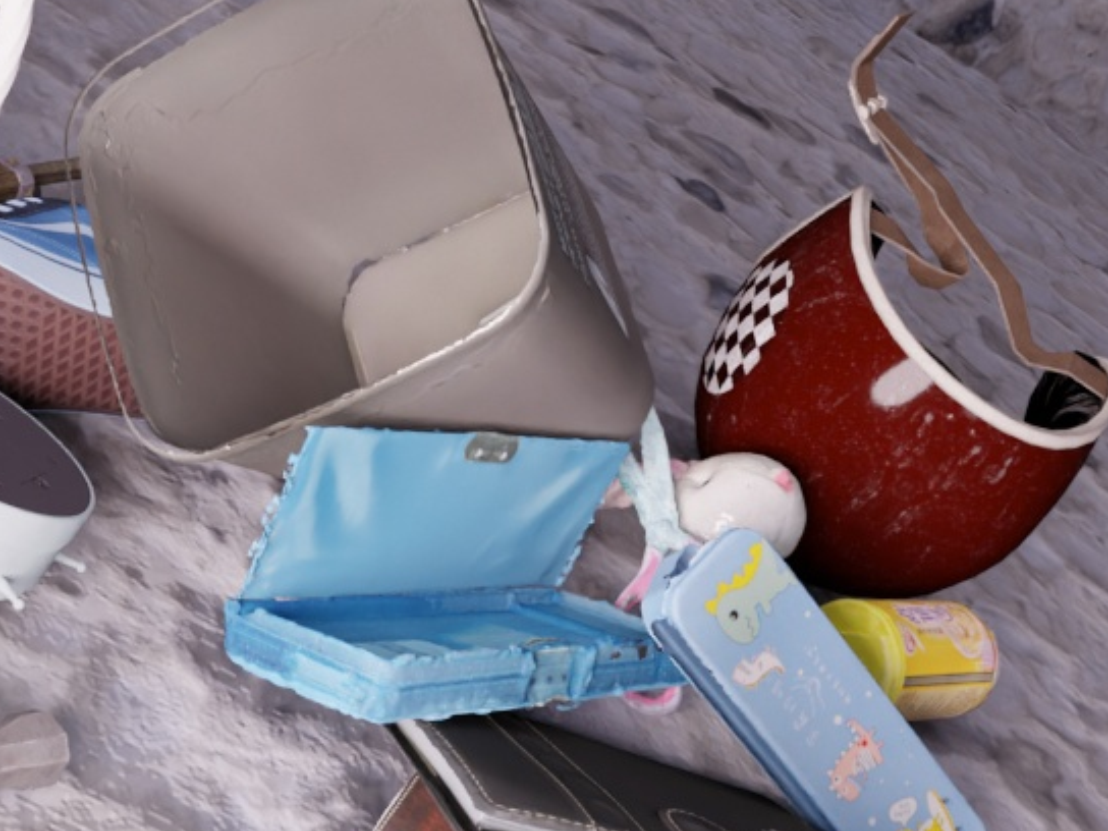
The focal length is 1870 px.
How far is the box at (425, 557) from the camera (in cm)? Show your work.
Edges: (229, 655), (670, 658)
Physical size ≈ 18.9 cm
Size in the image = √((670 − 229)² + (658 − 655)²) = 441 px
Depth = focal length × physical size ÷ size in the image = 1870 × 18.9 ÷ 441 = 80.1 cm
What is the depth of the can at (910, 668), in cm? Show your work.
Edges: (840, 634), (993, 634)
Physical size ≈ 8.3 cm
Size in the image = 993 − 840 = 153 px
Depth = focal length × physical size ÷ size in the image = 1870 × 8.3 ÷ 153 = 101.4 cm
